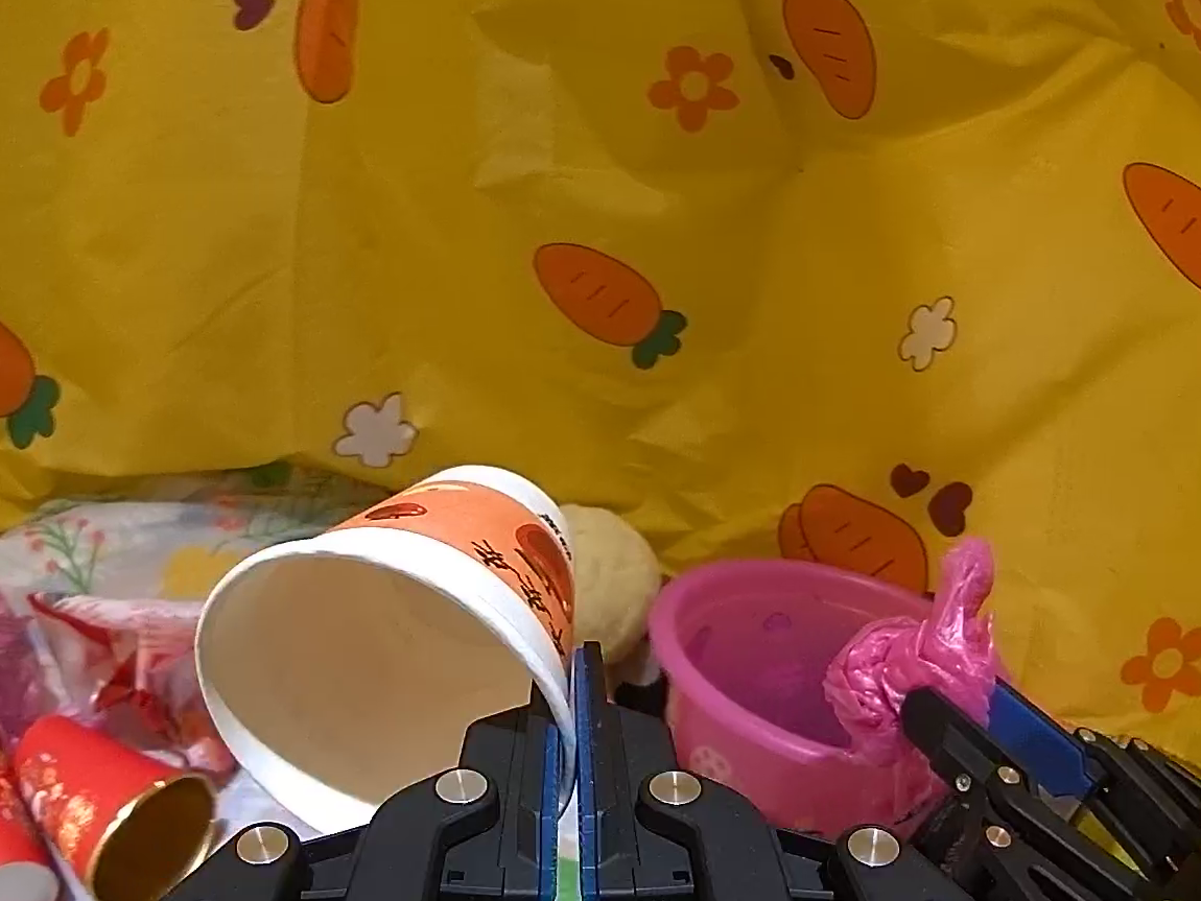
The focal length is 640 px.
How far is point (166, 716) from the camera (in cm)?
22.6
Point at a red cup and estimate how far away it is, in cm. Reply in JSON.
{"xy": [86, 778], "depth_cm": 17.9}
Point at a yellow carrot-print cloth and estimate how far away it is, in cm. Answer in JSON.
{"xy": [834, 203], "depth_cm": 52.1}
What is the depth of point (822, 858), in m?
0.07
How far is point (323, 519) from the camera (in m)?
0.49
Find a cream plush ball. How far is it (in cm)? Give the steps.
Position in the image: (619, 574)
Edges: (607, 511), (624, 657)
Size in pixels = √((624 - 607)² + (657 - 511)²) = 147 px
Physical size ≈ 12.4 cm
Depth = focal length · physical size / size in pixels = 640 · 12.4 / 147 = 54.0 cm
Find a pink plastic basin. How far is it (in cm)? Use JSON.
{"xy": [747, 636], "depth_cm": 45.4}
